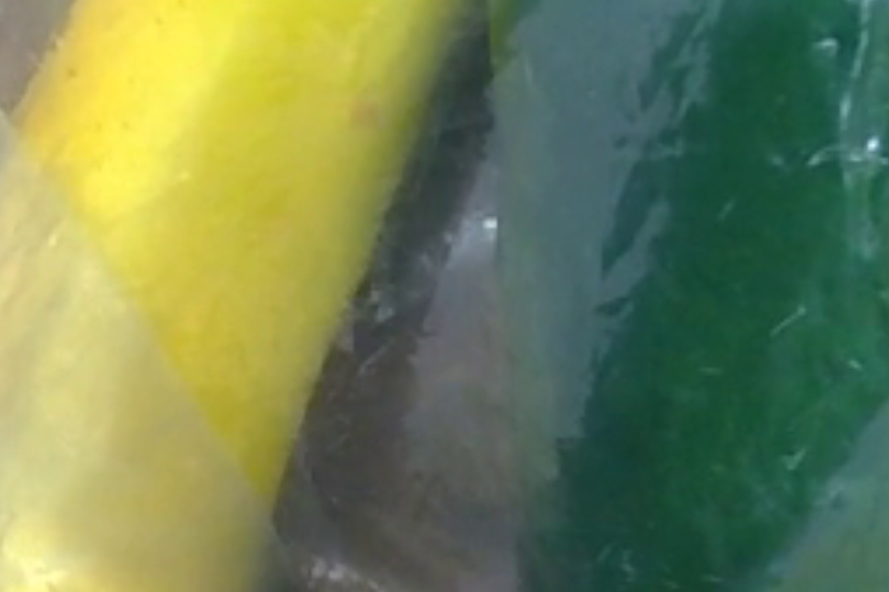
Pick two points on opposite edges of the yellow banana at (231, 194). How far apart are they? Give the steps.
Actual size ≈ 3.3 cm
Endpoints: (17, 118), (370, 244)
Apparent size = √((370 - 17)² + (244 - 118)²) = 375 px
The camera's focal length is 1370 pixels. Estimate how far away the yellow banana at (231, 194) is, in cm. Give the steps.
Distance = focal length × actual size / apparent size = 1370 × 3.3 / 375 = 12.1 cm
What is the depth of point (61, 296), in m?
0.119
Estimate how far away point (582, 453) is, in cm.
11.3
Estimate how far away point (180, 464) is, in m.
0.126
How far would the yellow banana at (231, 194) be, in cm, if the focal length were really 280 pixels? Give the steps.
Distance = focal length × actual size / apparent size = 280 × 3.3 / 375 = 2.5 cm
